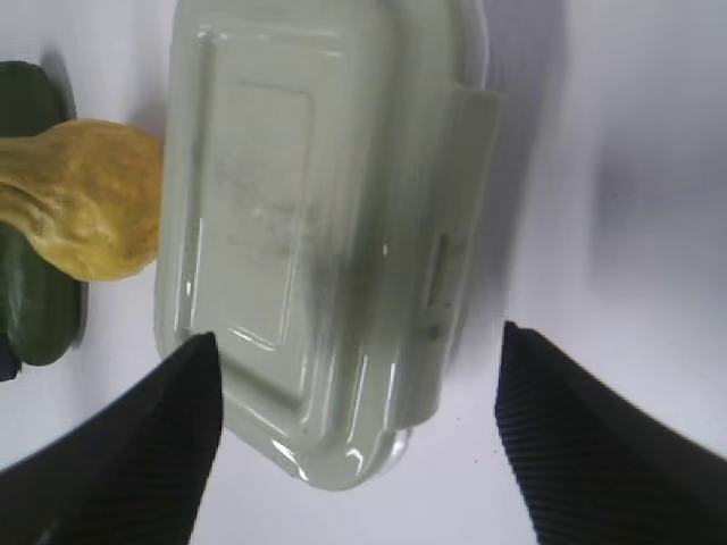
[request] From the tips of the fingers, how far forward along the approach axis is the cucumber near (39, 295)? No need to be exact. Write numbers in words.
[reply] One hundred eighty-four millimetres
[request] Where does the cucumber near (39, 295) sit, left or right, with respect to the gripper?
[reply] Left
